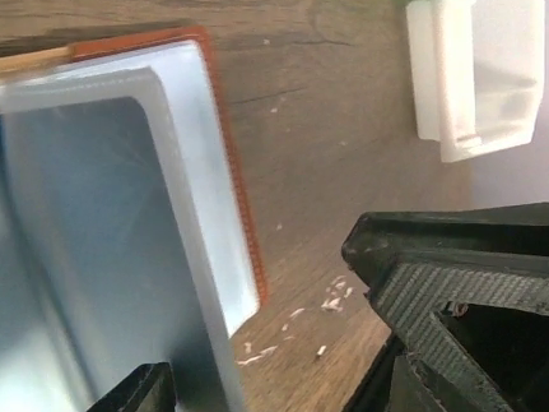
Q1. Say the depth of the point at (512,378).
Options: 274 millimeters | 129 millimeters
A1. 129 millimeters

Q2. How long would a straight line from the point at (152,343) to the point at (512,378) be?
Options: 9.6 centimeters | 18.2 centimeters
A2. 9.6 centimeters

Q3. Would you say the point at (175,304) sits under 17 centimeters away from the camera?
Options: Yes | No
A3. Yes

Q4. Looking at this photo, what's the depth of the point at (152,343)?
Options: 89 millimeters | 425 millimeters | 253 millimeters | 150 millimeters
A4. 89 millimeters

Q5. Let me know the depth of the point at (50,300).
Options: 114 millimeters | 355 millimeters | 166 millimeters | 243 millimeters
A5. 114 millimeters

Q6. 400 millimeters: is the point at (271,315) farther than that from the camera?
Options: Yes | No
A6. No

